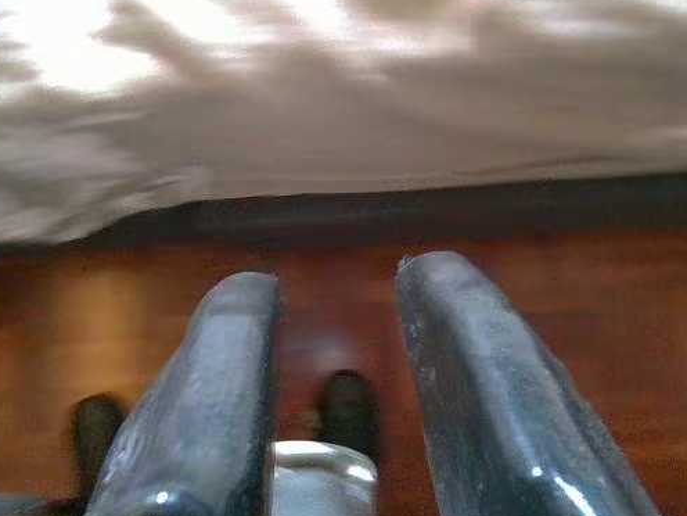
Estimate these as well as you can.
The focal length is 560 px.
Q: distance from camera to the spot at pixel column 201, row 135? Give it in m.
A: Approximately 0.310 metres.
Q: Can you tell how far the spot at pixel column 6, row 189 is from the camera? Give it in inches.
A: Approximately 13.9 inches.
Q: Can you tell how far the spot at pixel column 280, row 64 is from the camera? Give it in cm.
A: Approximately 26.8 centimetres.
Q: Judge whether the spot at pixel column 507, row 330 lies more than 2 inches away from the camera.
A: Yes.
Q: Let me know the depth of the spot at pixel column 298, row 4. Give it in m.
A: Approximately 0.252 metres.
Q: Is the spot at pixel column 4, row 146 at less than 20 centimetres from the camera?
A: No.
